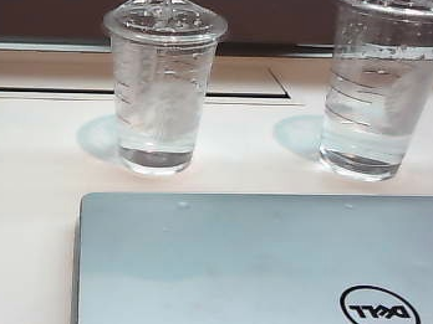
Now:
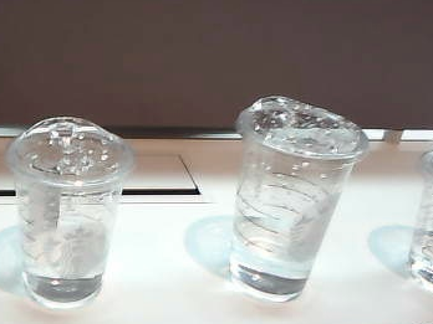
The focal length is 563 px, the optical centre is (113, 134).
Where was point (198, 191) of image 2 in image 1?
[287, 96]
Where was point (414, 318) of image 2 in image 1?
out of view
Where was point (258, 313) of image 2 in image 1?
[348, 187]
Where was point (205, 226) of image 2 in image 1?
[295, 122]
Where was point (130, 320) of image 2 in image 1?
[219, 185]
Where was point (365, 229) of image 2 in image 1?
out of view
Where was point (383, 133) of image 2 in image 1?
out of view
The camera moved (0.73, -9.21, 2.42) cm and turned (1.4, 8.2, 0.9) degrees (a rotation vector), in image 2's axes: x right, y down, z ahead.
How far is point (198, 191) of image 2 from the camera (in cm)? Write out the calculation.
Same point in image 1: (287, 96)
Lens distortion: small
With the camera's turn undone = (287, 96) rotated by (-1.4, -8.2, -0.9) degrees = (201, 109)
Disparity in y = 109 - 191 = -82 px
Pixels from centre = 109 - 134 = -25 px
Depth = (focal length * move down - pixels from centre * move ahead) / disparity = (563 * (-9.21) - (-25) * 2.42) / (-82) = (-5185.23 - (-60.5)) / (-82) = -5124.73 / (-82) = 62.5 cm
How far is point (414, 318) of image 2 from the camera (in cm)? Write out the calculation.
Same point in image 1: out of view, so can't triangulate
Estimated depth ~ 46.3 cm
